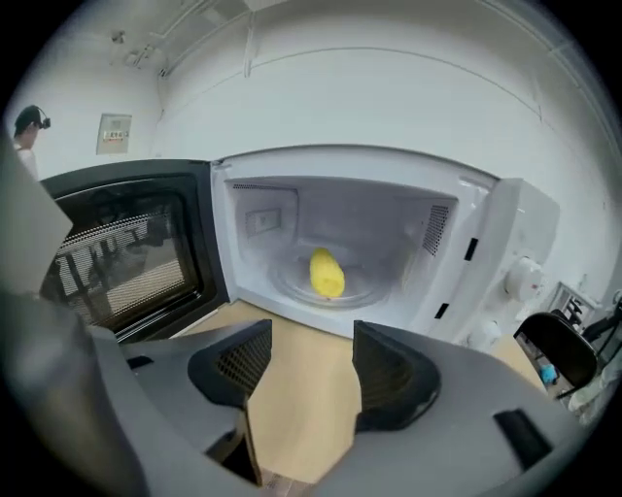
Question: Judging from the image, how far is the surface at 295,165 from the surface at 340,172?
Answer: Measured in 3D, the distance from the surface at 295,165 to the surface at 340,172 is 4.8 centimeters.

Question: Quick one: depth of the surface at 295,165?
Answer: From where the picture was taken, the surface at 295,165 is about 14.1 centimeters away.

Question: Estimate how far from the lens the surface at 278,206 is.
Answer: In this image, the depth of the surface at 278,206 is roughly 35.2 centimeters.

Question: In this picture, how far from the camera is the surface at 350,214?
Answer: From the lens, the surface at 350,214 is about 38.2 centimeters away.

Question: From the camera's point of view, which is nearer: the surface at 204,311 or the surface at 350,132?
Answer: Of the surface at 350,132 and the surface at 204,311, the one nearer the lens is the surface at 350,132.

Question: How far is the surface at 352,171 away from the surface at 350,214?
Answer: The 3D distance between the surface at 352,171 and the surface at 350,214 comes to 26.8 centimeters.

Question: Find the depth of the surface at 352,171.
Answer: The z-distance from the camera to the surface at 352,171 is 12.3 centimeters.

